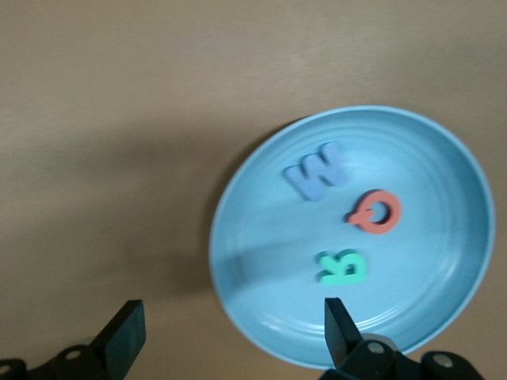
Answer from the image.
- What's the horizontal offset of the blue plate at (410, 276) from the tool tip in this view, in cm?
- My estimate is 13.4 centimeters to the right.
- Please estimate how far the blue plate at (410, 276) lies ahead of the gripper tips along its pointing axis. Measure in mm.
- The blue plate at (410, 276) is 73 millimeters ahead.
